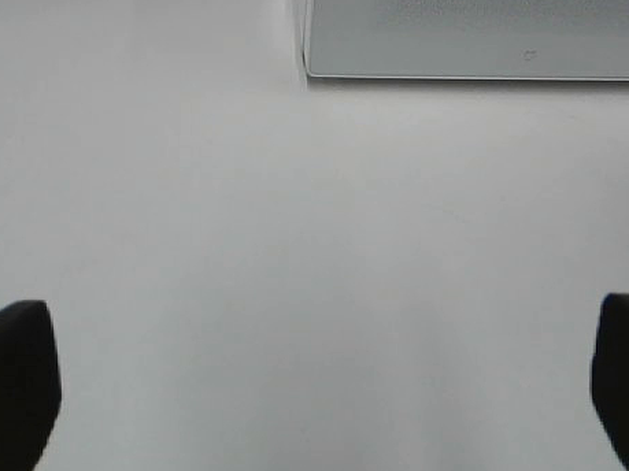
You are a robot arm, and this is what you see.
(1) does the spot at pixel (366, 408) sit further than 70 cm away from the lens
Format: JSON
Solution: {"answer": false}
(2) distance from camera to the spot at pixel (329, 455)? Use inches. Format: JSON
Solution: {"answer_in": 14.2}
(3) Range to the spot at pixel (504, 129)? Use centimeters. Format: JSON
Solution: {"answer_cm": 51.0}
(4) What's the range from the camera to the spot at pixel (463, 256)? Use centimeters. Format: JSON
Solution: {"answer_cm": 43.8}
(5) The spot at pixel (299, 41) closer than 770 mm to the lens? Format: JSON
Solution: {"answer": true}
